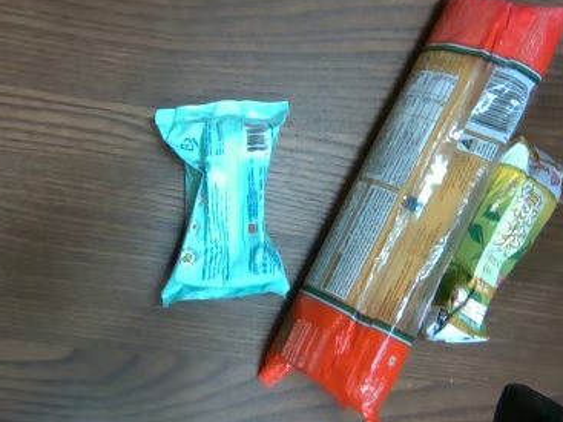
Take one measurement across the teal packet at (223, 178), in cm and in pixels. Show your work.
Physical size ≈ 12.3 cm
Edges: (221, 102), (228, 296)
Size in pixels = √((228 − 221)² + (296 − 102)²) = 194 px
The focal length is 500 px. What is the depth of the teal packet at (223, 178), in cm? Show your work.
Distance = focal length × physical size / size in pixels = 500 × 12.3 / 194 = 31.7 cm
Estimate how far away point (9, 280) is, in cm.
32.1
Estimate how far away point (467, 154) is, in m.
0.302
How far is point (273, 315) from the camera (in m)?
0.342
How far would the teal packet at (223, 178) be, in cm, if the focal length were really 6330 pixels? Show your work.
Distance = focal length × physical size / size in pixels = 6330 × 12.3 / 194 = 401.3 cm
